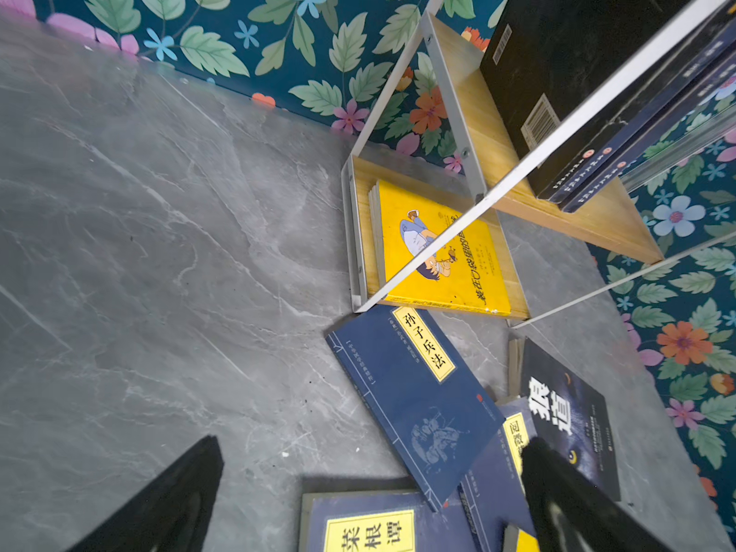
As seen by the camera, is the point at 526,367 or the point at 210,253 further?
the point at 526,367

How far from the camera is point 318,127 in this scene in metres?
0.472

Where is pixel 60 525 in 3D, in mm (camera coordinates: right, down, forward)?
(-187, 143, 192)

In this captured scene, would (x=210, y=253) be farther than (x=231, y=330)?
Yes

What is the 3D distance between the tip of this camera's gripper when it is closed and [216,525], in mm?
210

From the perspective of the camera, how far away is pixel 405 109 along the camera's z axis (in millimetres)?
501

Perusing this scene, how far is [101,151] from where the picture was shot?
301 millimetres

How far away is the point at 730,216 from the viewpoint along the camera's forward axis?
24.96 inches

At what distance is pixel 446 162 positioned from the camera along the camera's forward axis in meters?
0.614

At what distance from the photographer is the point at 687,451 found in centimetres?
65.9

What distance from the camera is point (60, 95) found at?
1.003 ft

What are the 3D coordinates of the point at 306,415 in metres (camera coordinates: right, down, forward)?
(-0.057, 0.122, 0.288)

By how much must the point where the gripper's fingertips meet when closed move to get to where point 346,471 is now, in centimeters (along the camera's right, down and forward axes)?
(-2.3, 11.8, 19.0)

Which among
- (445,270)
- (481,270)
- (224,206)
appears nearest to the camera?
(224,206)

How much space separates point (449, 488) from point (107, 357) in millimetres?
311

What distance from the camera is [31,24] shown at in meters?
0.324

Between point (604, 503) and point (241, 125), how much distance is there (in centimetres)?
45.5

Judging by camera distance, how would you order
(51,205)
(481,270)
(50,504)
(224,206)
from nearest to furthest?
(50,504)
(51,205)
(224,206)
(481,270)

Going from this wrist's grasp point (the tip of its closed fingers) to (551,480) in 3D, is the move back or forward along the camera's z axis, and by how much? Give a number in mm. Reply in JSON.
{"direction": "back", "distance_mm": 18}

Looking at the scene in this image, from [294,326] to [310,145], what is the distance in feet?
0.842

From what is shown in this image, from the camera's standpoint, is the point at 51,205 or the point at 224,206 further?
the point at 224,206

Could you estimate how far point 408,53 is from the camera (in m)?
0.315

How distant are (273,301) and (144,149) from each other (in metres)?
0.196

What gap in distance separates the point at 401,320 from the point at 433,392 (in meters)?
0.083

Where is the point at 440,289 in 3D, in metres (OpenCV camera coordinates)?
(0.090, 0.016, 0.379)

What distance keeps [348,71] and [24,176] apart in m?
0.359

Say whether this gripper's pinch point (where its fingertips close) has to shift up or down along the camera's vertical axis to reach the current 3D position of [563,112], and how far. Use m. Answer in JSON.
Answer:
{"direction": "up", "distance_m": 0.153}
